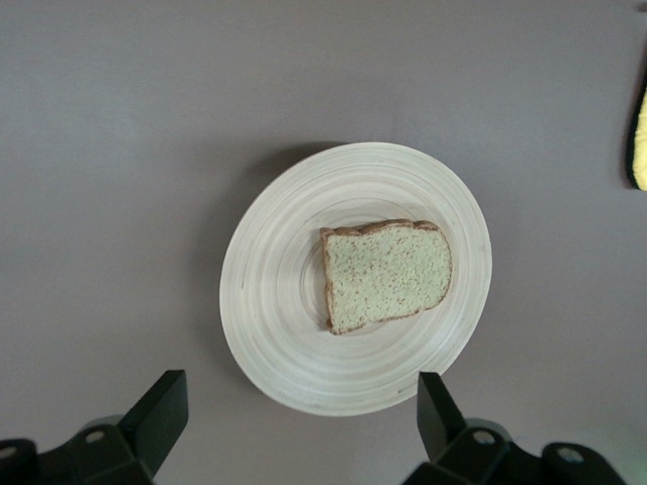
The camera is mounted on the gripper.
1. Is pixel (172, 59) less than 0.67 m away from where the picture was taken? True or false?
true
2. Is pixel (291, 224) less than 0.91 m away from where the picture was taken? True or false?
true
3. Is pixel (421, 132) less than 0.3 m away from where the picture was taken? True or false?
false
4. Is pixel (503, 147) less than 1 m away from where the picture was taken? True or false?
true
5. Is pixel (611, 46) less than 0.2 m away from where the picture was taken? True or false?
false
